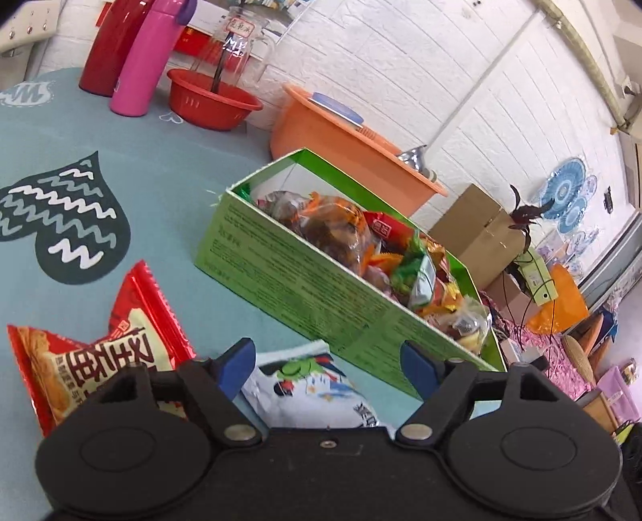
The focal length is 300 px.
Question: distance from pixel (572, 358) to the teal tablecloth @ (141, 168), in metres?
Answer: Approximately 2.019 m.

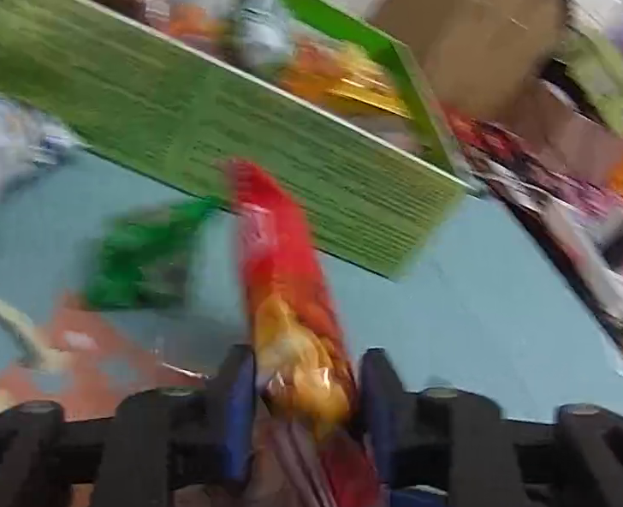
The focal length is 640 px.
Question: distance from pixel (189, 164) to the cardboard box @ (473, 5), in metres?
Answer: Approximately 0.679 m.

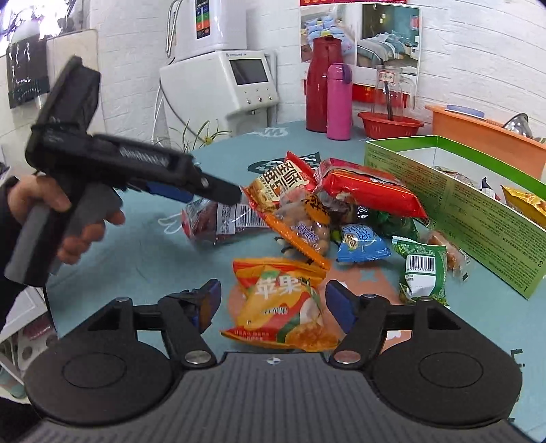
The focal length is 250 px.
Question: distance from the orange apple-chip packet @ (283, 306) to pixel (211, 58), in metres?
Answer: Approximately 0.824 m.

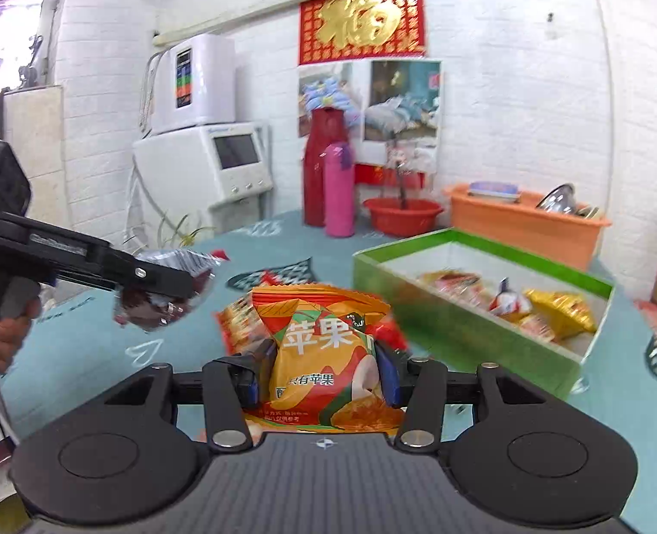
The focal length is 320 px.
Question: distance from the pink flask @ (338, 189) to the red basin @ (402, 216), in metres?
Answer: Approximately 0.142 m.

